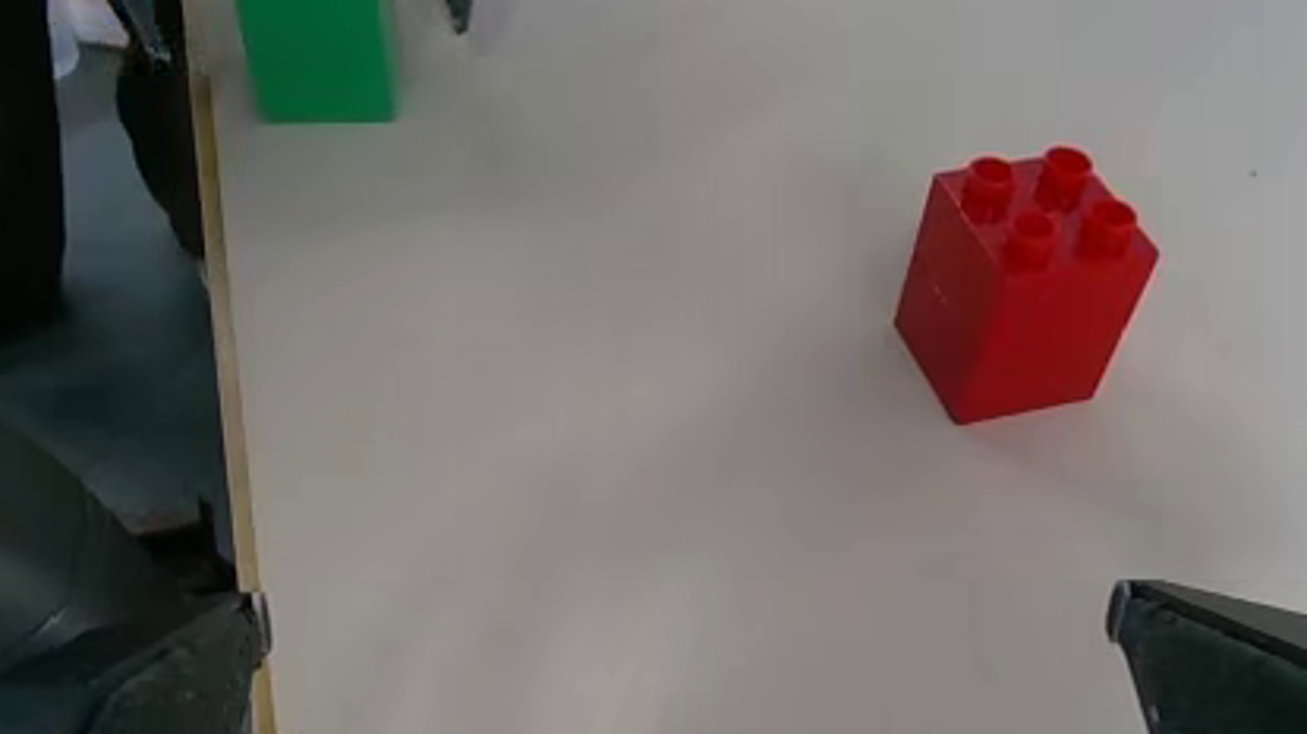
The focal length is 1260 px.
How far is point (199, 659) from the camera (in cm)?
8.8
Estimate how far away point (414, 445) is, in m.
0.23
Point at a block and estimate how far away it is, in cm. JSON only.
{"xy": [1031, 263], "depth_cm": 21.3}
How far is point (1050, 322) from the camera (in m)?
0.22
